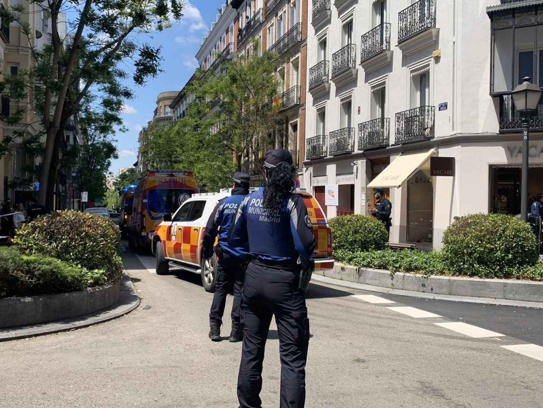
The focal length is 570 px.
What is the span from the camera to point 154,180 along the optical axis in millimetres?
19000

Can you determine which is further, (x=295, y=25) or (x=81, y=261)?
(x=295, y=25)

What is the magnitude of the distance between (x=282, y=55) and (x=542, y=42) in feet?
56.7

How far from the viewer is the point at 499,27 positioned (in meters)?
17.5

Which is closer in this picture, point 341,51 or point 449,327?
point 449,327

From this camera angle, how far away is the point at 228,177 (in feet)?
106

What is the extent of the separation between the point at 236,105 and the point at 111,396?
2634cm

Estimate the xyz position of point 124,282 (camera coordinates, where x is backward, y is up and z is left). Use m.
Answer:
(-10.84, -1.51, 2.84)

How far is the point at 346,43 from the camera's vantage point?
25721 millimetres

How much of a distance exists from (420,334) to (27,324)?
4.82 meters

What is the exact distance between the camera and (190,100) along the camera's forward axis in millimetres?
62911

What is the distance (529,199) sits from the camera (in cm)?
1801

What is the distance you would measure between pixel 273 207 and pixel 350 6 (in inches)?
904

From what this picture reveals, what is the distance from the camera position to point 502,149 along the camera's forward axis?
694 inches

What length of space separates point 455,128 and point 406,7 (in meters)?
5.53

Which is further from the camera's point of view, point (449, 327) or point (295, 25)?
point (295, 25)

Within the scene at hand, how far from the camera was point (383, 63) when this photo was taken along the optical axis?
22.0 metres

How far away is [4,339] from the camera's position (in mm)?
6241

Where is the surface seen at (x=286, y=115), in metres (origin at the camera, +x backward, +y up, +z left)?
(-32.69, 5.05, -0.85)

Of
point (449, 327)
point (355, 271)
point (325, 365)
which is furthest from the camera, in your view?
point (355, 271)

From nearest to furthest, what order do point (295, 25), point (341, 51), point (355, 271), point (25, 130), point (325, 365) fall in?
point (325, 365), point (355, 271), point (25, 130), point (341, 51), point (295, 25)

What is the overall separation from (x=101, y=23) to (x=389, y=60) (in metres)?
11.0

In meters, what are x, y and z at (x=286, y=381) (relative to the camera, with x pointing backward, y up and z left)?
(-3.63, -1.13, -0.10)
